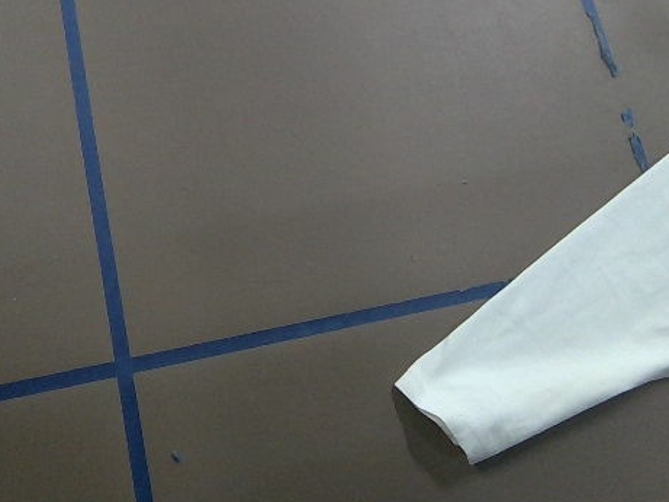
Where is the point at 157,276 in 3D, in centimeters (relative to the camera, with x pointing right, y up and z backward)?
(-11.7, -1.7, -44.4)

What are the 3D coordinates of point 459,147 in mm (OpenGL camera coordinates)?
(92, 77, -501)

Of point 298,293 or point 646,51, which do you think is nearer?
point 298,293

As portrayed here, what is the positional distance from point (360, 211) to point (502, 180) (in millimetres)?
110

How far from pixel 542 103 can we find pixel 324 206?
0.191 meters

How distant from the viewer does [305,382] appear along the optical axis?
44.5 centimetres

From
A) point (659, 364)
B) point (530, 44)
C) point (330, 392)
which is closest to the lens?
point (330, 392)

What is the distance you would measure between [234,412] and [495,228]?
224mm

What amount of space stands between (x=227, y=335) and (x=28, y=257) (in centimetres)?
13.9

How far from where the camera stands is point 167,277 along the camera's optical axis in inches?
17.53

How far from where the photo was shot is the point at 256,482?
1.400 feet

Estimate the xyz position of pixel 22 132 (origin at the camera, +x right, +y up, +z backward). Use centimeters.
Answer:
(-21.3, 8.1, -45.0)

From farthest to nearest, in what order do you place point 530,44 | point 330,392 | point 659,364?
point 530,44 > point 659,364 > point 330,392

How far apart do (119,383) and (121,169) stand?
0.144 meters

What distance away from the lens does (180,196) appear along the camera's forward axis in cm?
45.9

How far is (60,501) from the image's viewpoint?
15.95 inches

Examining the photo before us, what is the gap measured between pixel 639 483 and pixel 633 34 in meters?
0.344

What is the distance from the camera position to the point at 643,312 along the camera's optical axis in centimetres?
49.5

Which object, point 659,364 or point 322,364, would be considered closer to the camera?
point 322,364

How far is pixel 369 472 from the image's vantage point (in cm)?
44.0

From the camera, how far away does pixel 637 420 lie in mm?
478

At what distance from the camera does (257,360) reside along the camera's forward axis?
1.454ft

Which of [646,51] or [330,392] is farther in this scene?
[646,51]
